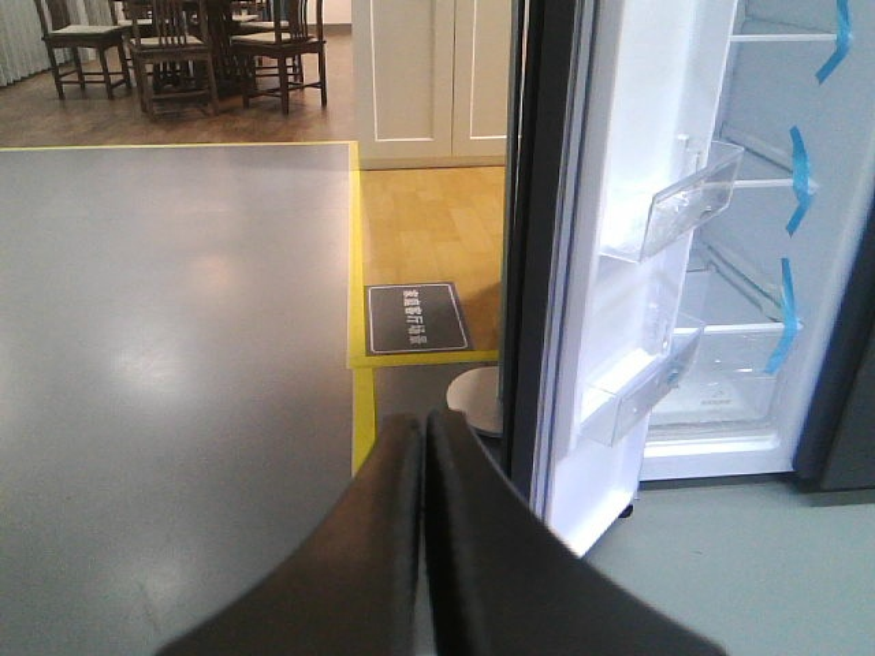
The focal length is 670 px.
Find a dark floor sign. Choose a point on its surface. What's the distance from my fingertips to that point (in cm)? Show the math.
Where the fingertips would meet: pixel (423, 467), depth ≈ 12.0 cm
Dark floor sign: pixel (416, 317), depth ≈ 207.2 cm
Ahead = object depth - fingertip depth = 207.2 - 12.0 = 195.2 cm
Right of the fingertips ≈ -1.7 cm
Down from the fingertips ≈ 2.7 cm
Straight-line distance = √(ahead² + right² + down²) = √(195.2² + (-1.7)² + 2.7²) = 195.2 cm
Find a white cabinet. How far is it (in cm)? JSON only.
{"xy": [429, 75], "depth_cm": 343.6}
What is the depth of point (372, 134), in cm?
352.8
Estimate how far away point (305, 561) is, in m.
0.076
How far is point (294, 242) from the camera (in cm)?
264.0
